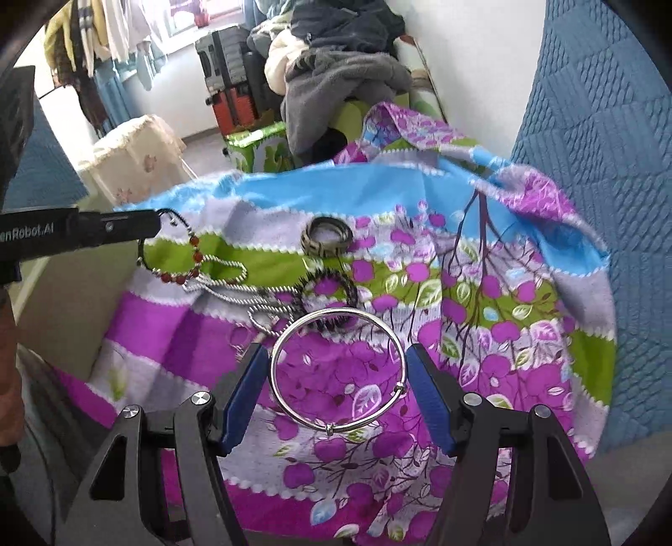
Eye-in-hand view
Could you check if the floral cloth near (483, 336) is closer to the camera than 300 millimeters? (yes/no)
yes
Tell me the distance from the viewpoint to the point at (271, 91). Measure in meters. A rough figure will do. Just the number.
1.03
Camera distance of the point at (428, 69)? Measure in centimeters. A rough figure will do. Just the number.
55
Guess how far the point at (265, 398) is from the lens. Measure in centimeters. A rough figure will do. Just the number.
16
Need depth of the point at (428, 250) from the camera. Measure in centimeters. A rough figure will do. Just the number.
22
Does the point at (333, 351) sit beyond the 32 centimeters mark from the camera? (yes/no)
no
